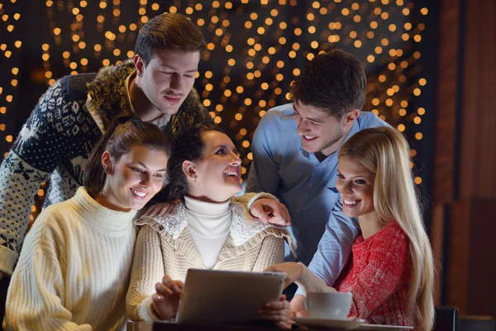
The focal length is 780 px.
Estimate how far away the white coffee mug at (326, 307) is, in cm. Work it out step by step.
Opposite edges: (306, 305), (351, 305)
Actual size ~ 9.2 cm
Size in pixels = 351 - 306 = 45 px
Distance = focal length * actual size / size in pixels = 780 * 9.2 / 45 = 159.5 cm
